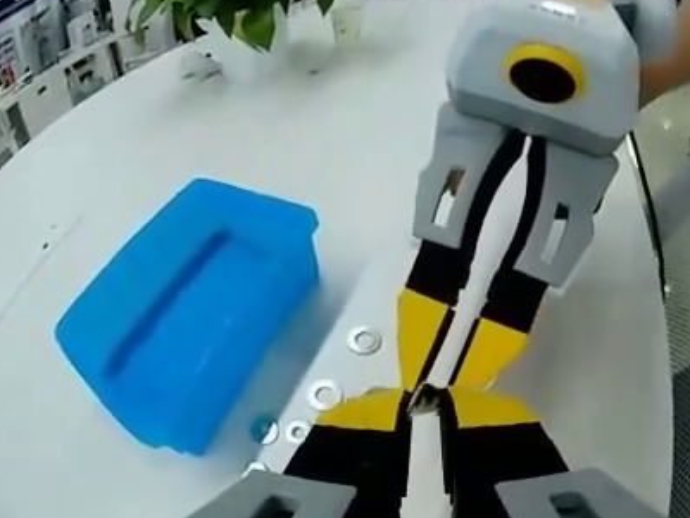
The estimated depth of the spot at (131,171) from the camera is 41.0 cm.
Comparing how far the spot at (627,380) and the spot at (544,61) are from the camera, the nearer is the spot at (544,61).
The distance from the camera to the spot at (473,240) is 15.1 cm.
The estimated depth of the spot at (649,142) from the camera is 165.3 cm.
The distance from the camera to the spot at (202,71) is 63.3 cm.
From the lens, the spot at (414,246) is about 27.1 cm away.
